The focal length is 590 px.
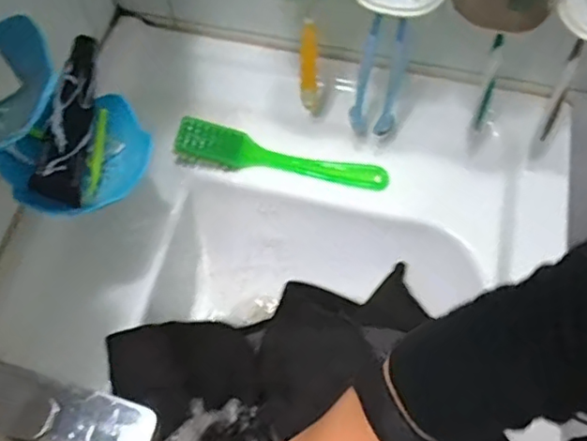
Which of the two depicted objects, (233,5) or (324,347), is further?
(233,5)

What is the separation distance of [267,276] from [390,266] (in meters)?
0.133

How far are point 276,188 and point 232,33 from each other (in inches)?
6.83

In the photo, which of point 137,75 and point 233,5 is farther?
point 137,75

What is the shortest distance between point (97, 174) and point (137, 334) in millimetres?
140

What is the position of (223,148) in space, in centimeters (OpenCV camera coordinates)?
(-6.7, -6.9, 56.4)

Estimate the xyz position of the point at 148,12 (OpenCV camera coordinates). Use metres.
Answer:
(-0.152, -0.218, 0.615)

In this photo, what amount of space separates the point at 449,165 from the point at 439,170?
0.011m

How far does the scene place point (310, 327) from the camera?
538 millimetres

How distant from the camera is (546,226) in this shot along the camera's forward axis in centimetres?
53.5

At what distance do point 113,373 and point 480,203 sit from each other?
1.195ft

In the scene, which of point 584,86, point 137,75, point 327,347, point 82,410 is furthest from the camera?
point 137,75

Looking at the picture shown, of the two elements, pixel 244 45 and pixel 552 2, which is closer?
pixel 552 2

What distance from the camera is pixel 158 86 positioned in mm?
634

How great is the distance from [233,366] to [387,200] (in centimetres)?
22.2

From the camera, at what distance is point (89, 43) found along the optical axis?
18.63 inches

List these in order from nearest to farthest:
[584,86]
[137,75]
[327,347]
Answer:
[327,347], [584,86], [137,75]

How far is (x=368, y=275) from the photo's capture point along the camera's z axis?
60.6 cm

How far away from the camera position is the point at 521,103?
57.4 cm

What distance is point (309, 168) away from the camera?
0.573 metres

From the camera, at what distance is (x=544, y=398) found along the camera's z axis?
0.362m

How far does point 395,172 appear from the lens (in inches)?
22.74

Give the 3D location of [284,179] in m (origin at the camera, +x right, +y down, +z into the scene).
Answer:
(-0.009, -0.040, 0.573)
